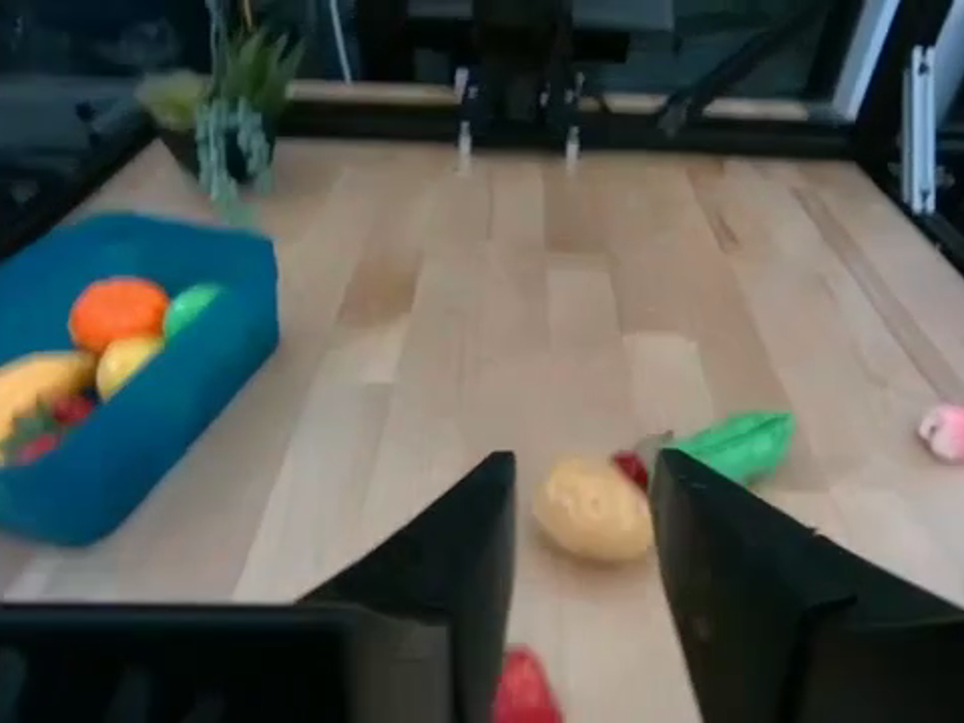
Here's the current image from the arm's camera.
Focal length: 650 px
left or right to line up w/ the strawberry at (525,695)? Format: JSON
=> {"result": "left"}
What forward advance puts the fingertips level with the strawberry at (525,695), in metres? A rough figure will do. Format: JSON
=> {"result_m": 0.08}
